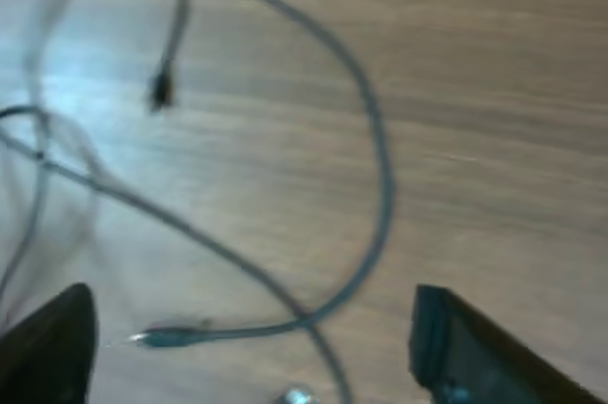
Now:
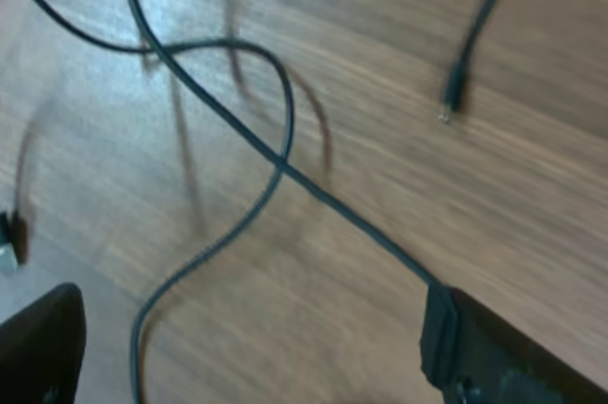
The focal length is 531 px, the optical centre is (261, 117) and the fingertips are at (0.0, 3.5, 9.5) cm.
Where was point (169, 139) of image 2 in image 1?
out of view
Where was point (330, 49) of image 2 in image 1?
[82, 93]
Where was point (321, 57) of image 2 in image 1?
[79, 101]
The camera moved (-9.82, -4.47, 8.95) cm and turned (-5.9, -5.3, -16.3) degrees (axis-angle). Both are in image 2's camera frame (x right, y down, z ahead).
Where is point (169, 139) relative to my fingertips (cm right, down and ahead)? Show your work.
Same point in image 1: out of view, so can't triangulate
Depth by eye ~ 25.5 cm
Right of the camera = (x - centre x) * depth / focal length = (169 - 261) * 25.5 / 531 = -4.4 cm
Down from the camera = (y - centre y) * depth / focal length = (139 - 117) * 25.5 / 531 = 1.1 cm
Offset = (right, down, depth) - fingertips = (-4.4, 1.1, 25.5) - (0.0, 3.5, 9.5) = (-4.4, -2.4, 16.0) cm
Would closing now pinch that exact spot? no
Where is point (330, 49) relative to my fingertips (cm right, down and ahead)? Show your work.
Same point in image 1: (82, 93)
Lens distortion: small
With the camera's turn undone = (82, 93) rotated by (5.9, 5.3, 16.3) degrees = (154, -2)
Shift in x = 154 - 330 = -176 px
Pixels from centre = 154 - 261 = -107 px
Depth = (focal length * move right - pixels from centre * move ahead) / shift = (531 * (-9.82) - (-107) * 8.95) / (-176) = (-5214.42 - (-957.65)) / (-176) = -4256.77 / (-176) = 24.2 cm
Right of the camera = (x - centre x) * depth / focal length = (330 - 261) * 24.2 / 531 = 3.1 cm
Down from the camera = (y - centre y) * depth / focal length = (49 - 117) * 24.2 / 531 = -3.1 cm
Offset = (right, down, depth) - fingertips = (3.1, -3.1, 24.2) - (0.0, 3.5, 9.5) = (3.1, -6.6, 14.7) cm
Would closing now pinch that exact spot? no
